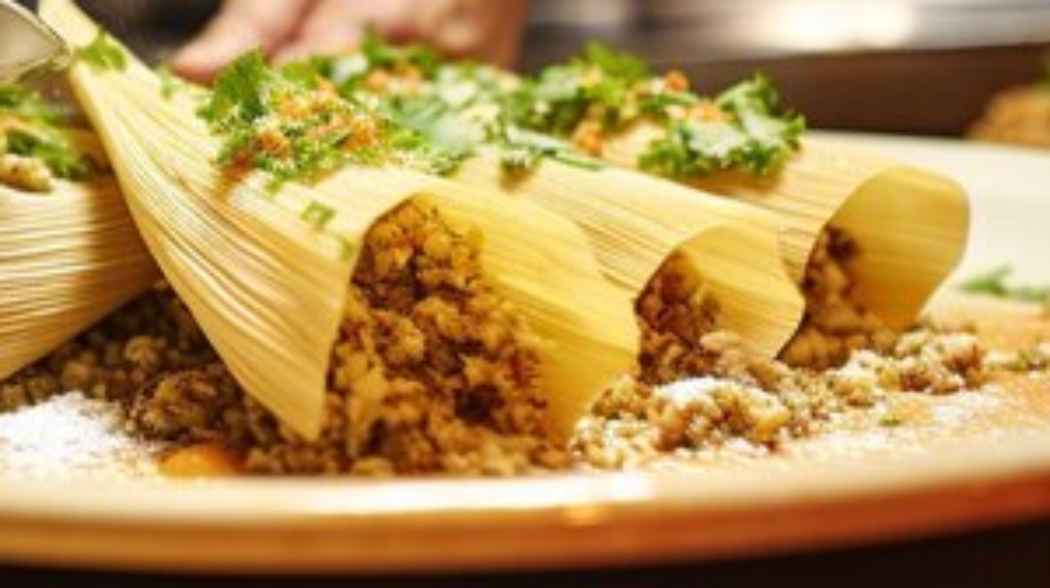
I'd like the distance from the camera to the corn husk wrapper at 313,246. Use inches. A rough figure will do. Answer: 31
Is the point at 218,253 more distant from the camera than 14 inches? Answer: Yes.
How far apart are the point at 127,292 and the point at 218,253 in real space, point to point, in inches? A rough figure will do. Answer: 2
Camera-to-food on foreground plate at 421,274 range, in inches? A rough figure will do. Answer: 32
